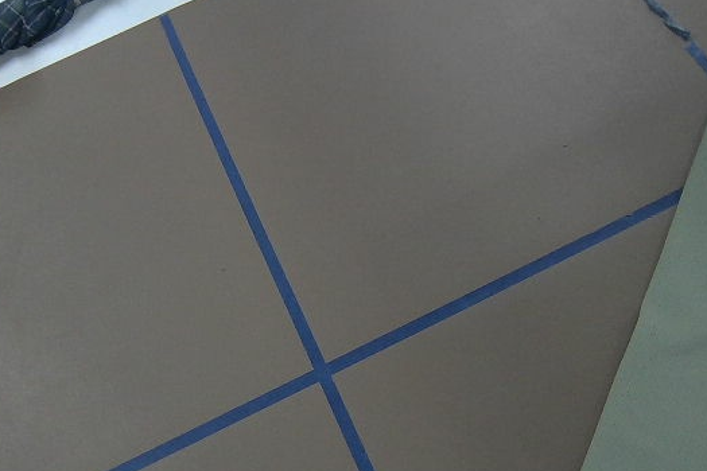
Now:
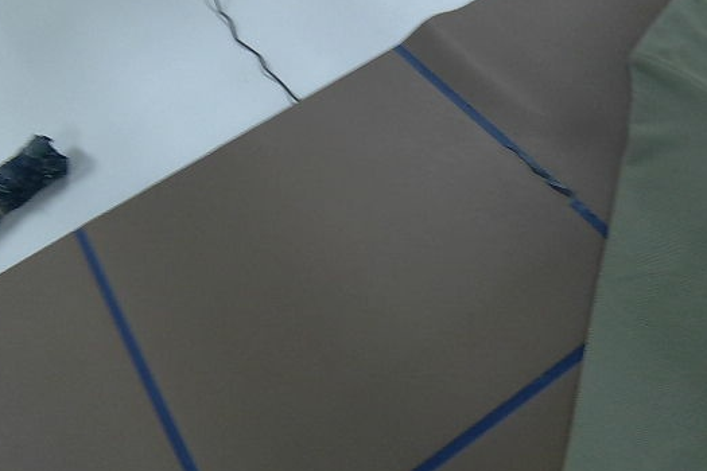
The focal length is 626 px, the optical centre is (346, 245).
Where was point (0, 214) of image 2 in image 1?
[77, 3]
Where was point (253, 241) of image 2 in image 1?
[344, 47]
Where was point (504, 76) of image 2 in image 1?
out of view
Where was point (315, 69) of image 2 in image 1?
out of view
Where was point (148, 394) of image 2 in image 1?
[227, 183]
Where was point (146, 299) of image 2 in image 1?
[229, 92]
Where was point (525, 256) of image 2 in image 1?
[632, 94]
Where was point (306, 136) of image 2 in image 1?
out of view
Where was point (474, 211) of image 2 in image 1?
[583, 43]
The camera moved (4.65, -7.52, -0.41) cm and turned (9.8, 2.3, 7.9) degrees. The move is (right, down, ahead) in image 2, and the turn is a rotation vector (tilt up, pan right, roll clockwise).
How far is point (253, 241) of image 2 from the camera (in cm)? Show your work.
Match in image 1: (344, 47)
Lens distortion: small
Without the rotation = (344, 47) rotated by (-9.8, -2.3, -7.9) degrees = (300, 163)
Parallax in y = 163 - 241 = -78 px
Pixels from centre = 163 - 245 = -82 px
Depth = (focal length · move down - pixels from centre · move ahead) / parallax = (626 · (-7.52) - (-82) · (-0.41)) / (-78) = (-4707.52 - 33.62) / (-78) = -4741.14 / (-78) = 60.8 cm
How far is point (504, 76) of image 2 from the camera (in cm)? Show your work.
Match in image 1: out of view, so can't triangulate
Depth by eye ≈ 67.2 cm
